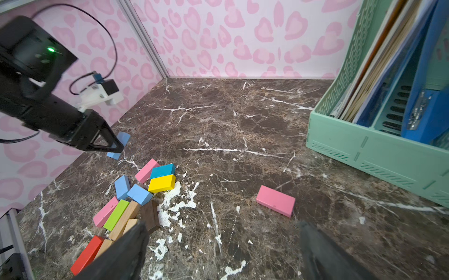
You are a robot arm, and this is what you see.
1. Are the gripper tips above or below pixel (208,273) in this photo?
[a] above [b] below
[a]
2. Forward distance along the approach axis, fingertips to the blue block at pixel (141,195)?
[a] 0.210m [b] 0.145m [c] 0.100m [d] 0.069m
[a]
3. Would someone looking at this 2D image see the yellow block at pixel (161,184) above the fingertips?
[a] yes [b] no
[a]
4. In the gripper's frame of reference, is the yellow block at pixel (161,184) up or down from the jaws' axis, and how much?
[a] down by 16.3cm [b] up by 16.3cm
[a]
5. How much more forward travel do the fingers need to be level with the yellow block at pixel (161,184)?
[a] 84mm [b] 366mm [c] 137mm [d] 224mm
[d]
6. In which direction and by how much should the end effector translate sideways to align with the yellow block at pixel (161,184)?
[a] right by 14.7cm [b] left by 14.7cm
[b]
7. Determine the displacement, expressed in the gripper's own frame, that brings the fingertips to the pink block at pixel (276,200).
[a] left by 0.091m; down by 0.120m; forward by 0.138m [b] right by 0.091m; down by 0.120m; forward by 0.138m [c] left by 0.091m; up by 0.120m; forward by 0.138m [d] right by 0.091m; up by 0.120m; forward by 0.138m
[b]
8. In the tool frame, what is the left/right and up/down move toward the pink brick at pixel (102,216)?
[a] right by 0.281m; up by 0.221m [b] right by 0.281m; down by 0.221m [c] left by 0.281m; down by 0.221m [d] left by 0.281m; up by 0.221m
[c]
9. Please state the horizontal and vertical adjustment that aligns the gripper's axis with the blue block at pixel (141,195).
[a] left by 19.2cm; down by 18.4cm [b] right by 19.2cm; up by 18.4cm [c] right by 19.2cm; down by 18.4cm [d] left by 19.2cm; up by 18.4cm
[a]
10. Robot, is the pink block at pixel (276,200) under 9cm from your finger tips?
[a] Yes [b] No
[b]
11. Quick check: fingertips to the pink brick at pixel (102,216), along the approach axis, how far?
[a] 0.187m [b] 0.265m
[a]
